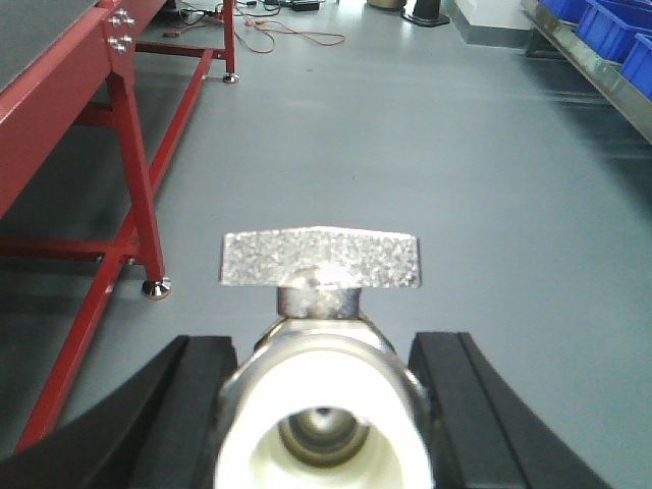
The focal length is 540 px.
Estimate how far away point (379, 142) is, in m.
2.219
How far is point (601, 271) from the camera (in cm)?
179.4
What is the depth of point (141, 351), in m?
1.323
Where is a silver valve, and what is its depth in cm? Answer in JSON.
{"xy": [320, 267], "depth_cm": 11.8}
